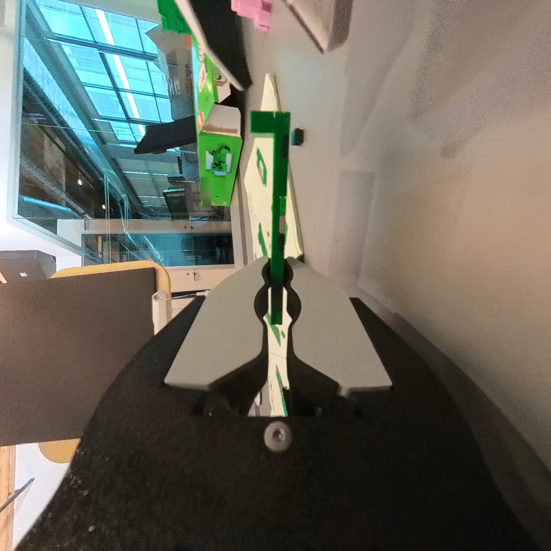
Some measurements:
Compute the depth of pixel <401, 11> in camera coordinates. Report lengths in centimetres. 9.5
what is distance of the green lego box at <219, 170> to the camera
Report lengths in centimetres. 47.8
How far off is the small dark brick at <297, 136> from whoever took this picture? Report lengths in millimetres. 187
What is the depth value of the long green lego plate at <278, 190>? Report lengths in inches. 3.9
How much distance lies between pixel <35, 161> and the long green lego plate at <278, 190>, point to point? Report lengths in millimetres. 4825
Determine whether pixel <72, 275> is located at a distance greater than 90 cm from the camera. no
